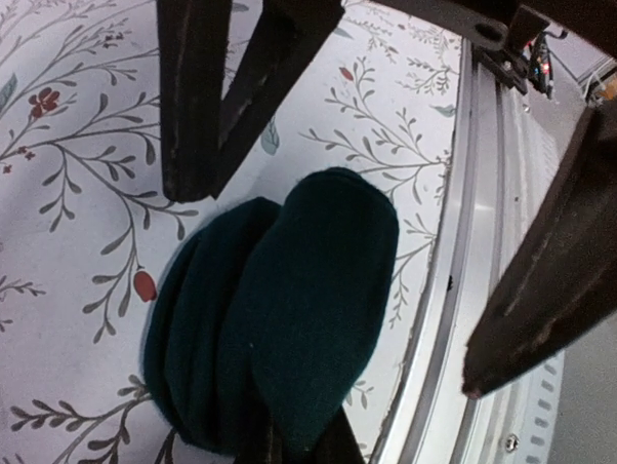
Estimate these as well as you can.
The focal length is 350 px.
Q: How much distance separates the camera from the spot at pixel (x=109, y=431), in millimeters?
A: 84mm
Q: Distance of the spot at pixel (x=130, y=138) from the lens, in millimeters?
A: 121mm
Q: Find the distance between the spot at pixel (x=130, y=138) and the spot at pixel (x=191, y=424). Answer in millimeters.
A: 104mm
